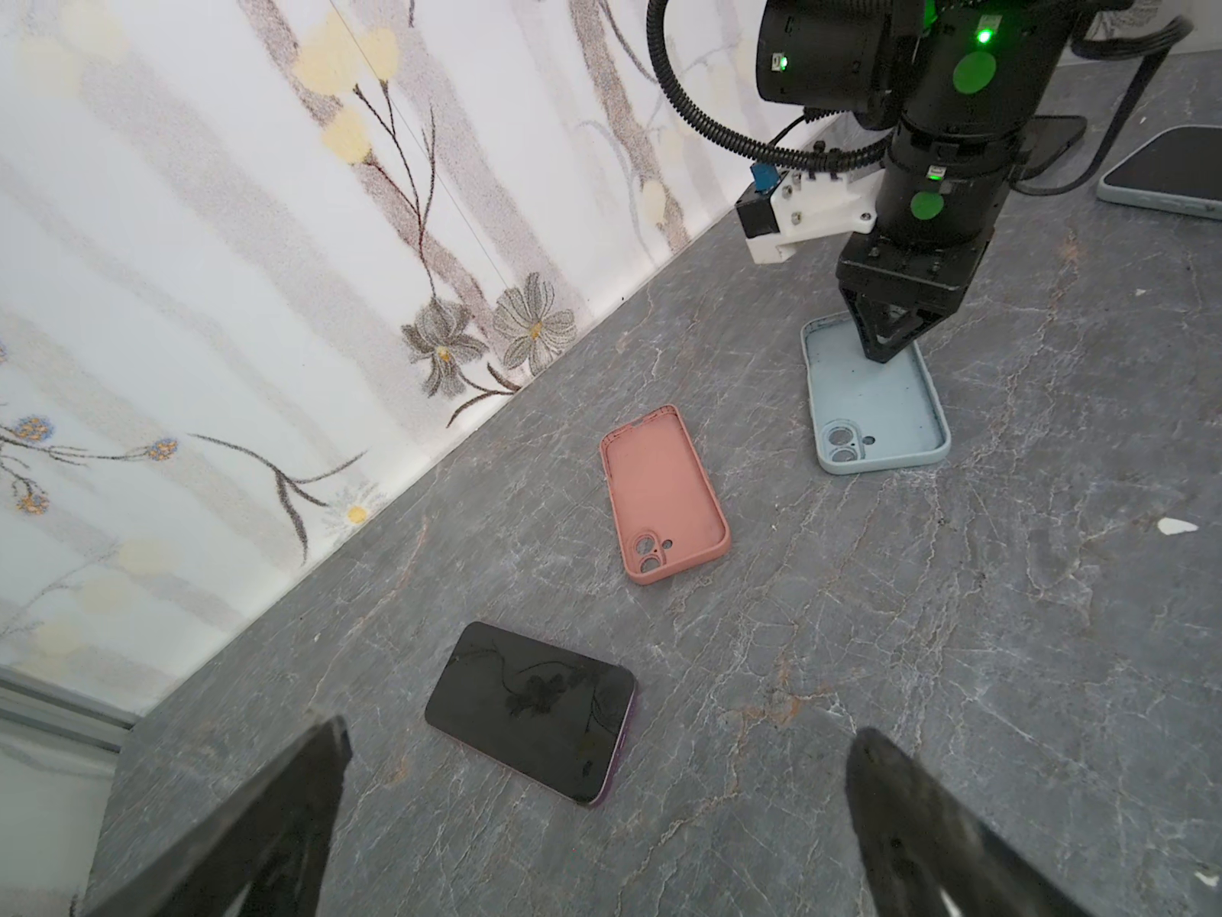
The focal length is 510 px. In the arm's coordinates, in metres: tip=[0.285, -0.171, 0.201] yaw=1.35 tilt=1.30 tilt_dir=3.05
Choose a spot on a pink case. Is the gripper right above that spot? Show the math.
Pink case: pixel (666, 496)
Going straight down, the gripper lands at: (789, 901)
Error right in the image ≈ -0.026 m
Error up in the image ≈ 0.224 m
Image right, in the arm's axes = (cos(yaw), sin(yaw)) = (cos(1.35), sin(1.35)) = (0.219, 0.976)
Image up, in the arm's axes = (-sin(yaw), cos(yaw)) = (-0.976, 0.219)
Move = error right * image right + error up * image up = -0.026 * (0.219, 0.976) + 0.224 * (-0.976, 0.219) = (-0.224, 0.024) m
Target = tip + move = (0.285, -0.171) + (-0.224, 0.024) = (0.061, -0.147) m
Distance to move = sqrt((-0.224)^2 + 0.024^2) = 0.225 m
Lined up (within 0.02 m)? 0.225 >= 0.02, so no
